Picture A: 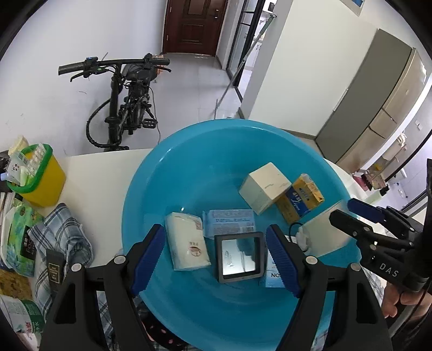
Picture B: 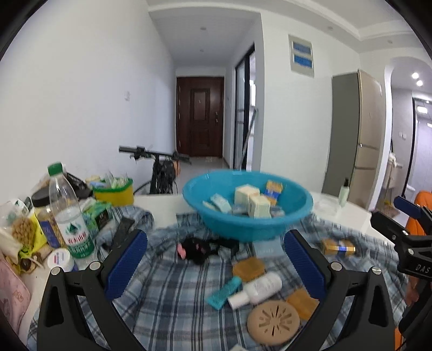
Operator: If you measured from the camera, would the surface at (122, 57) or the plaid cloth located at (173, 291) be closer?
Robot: The plaid cloth located at (173, 291)
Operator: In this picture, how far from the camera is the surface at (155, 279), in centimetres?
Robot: 25.5 centimetres
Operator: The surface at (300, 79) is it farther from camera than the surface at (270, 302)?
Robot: Yes
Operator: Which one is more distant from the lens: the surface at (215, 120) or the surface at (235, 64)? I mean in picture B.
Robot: The surface at (215, 120)
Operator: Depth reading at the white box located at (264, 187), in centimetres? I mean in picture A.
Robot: 24.5 centimetres
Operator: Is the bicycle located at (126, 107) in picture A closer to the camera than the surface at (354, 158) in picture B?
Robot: Yes
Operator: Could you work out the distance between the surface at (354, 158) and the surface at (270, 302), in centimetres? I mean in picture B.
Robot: 180.0 centimetres
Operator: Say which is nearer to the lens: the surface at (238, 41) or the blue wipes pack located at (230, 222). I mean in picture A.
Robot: The blue wipes pack located at (230, 222)
